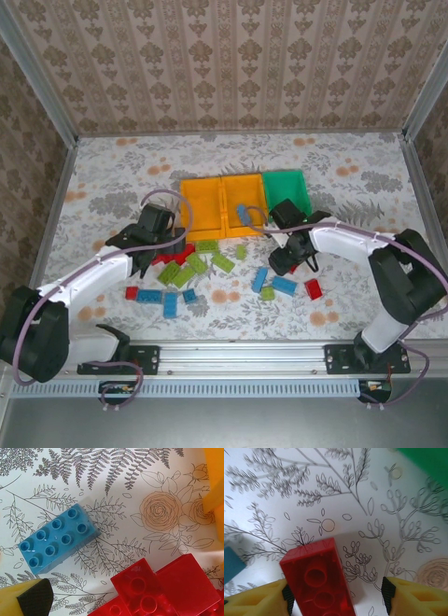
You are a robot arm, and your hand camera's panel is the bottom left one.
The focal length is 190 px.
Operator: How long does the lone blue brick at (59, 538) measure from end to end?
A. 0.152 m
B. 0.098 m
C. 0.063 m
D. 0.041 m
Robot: C. 0.063 m
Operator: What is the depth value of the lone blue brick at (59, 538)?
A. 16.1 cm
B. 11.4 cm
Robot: A. 16.1 cm
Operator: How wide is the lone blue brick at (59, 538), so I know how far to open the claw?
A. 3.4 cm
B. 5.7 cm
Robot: A. 3.4 cm
